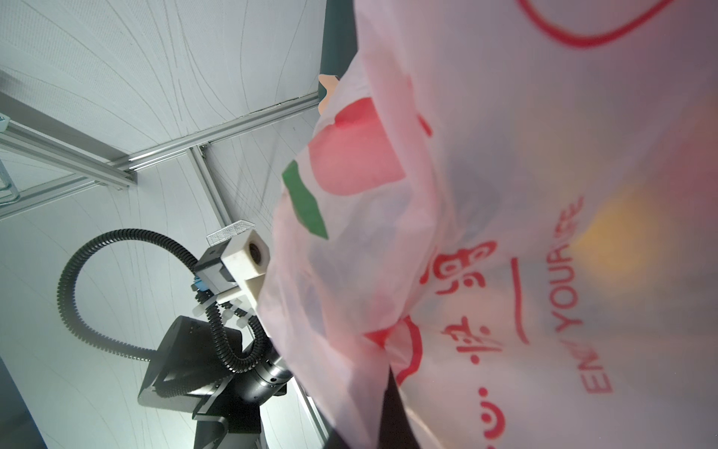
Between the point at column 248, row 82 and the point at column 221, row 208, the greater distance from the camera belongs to the point at column 221, row 208.
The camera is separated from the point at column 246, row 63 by 54.8 centimetres.
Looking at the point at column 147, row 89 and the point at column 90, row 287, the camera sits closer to the point at column 147, row 89.
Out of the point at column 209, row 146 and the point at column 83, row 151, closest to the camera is the point at column 83, row 151.
